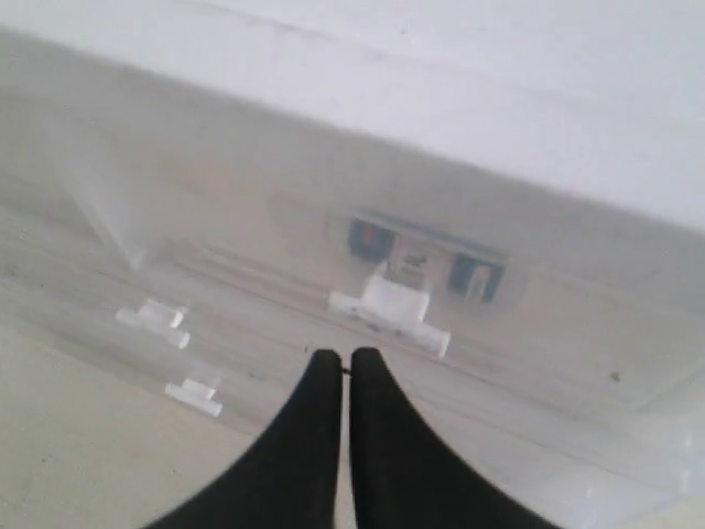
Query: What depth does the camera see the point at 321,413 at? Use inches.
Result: 3.4in.
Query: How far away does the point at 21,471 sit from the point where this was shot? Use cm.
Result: 28.4cm.
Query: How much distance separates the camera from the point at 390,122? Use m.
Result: 0.085m.
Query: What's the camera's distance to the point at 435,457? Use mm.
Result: 75mm.
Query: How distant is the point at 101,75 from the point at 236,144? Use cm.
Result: 2.6cm.
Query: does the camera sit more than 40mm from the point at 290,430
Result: Yes.
